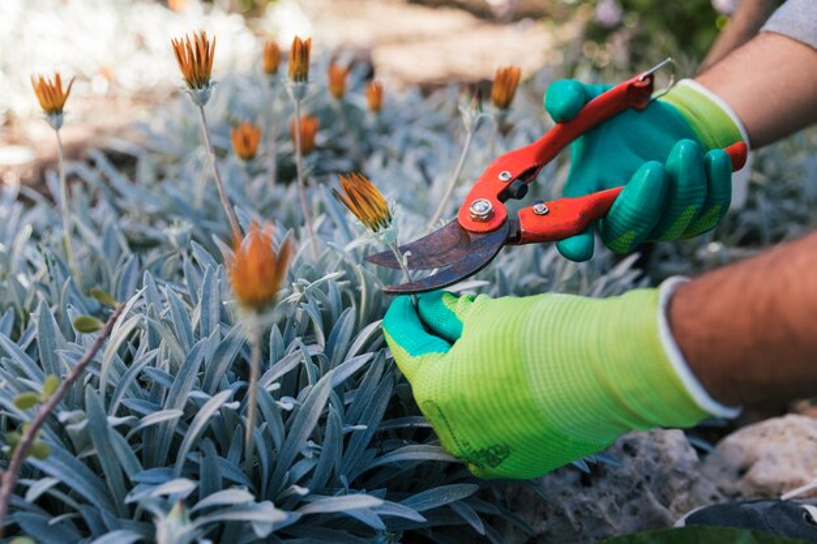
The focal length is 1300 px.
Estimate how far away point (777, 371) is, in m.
0.57
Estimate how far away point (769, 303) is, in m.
0.57
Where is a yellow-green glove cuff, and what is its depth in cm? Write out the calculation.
Position in the image: (706, 115)
Endpoints: (674, 86), (748, 144)
Size in pixels = √((748 - 674)² + (144 - 86)²) = 94 px
Actual size ≈ 6.1 cm
Distance from the camera = focal length · actual size / size in pixels = 1300 · 6.1 / 94 = 84.4 cm
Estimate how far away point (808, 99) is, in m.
0.83
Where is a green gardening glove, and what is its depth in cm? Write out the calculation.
Position in the image: (539, 376)
Endpoints: (398, 365), (730, 412)
Size in pixels = √((730 - 398)² + (412 - 365)²) = 335 px
Actual size ≈ 16.3 cm
Distance from the camera = focal length · actual size / size in pixels = 1300 · 16.3 / 335 = 63.3 cm
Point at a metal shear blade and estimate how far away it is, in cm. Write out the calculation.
Position in the image: (448, 258)
Endpoints: (383, 288), (505, 239)
Size in pixels = √((505 - 383)² + (288 - 239)²) = 131 px
Actual size ≈ 7.2 cm
Distance from the camera = focal length · actual size / size in pixels = 1300 · 7.2 / 131 = 71.5 cm
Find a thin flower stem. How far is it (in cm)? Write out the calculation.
Position in the image: (252, 386)
Endpoints: (248, 476), (255, 313)
Size in pixels = √((255 - 248)² + (476 - 313)²) = 163 px
Actual size ≈ 7.2 cm
Distance from the camera = focal length · actual size / size in pixels = 1300 · 7.2 / 163 = 57.4 cm
